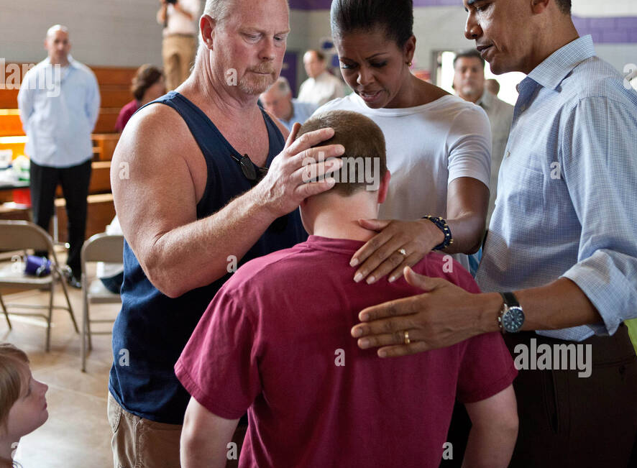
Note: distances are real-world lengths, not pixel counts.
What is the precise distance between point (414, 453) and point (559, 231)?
50 cm

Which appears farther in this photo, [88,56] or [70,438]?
[88,56]

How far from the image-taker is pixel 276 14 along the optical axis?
1.62 m

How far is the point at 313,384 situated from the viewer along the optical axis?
4.21 feet

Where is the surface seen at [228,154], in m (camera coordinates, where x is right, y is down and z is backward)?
(-0.18, -0.16, -1.61)

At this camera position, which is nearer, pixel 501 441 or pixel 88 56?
pixel 501 441

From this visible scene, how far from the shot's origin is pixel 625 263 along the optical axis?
1.36 m

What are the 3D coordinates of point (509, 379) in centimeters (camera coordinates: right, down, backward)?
(34, 26, -141)

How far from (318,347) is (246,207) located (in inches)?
11.0

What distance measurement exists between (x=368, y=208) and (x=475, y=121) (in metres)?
0.60

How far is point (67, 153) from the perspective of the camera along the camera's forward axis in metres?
6.86

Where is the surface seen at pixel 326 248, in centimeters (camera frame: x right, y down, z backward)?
(1, 2, -131)

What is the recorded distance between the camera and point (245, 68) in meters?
1.60

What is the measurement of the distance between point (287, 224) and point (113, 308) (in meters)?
4.78

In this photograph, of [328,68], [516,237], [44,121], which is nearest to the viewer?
[516,237]

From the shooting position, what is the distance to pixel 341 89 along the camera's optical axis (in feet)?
30.5

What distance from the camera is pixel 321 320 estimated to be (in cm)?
126

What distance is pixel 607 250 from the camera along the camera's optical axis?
1365mm

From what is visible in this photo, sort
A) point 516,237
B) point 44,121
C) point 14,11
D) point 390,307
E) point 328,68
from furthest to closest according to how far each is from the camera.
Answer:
point 328,68 > point 14,11 > point 44,121 > point 516,237 > point 390,307

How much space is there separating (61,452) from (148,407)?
2.26 m

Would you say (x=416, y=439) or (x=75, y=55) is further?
(x=75, y=55)

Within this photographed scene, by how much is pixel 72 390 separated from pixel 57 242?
3.92m

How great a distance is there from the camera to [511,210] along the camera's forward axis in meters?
1.57
